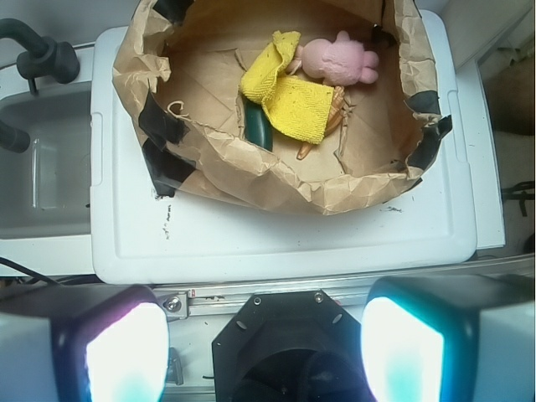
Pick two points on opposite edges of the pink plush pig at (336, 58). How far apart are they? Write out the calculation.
Actual size ≈ 5.0 cm
Opposite edges: (334, 85), (338, 33)
Size in pixels = √((338 - 334)² + (85 - 33)²) = 52 px
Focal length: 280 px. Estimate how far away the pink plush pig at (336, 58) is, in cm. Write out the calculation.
Distance = focal length · actual size / size in pixels = 280 · 5.0 / 52 = 26.9 cm
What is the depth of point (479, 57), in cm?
25.3
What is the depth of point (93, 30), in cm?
29.2
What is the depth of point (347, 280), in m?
0.272
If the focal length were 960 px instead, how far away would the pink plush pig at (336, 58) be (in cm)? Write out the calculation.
Distance = focal length · actual size / size in pixels = 960 · 5.0 / 52 = 92.3 cm
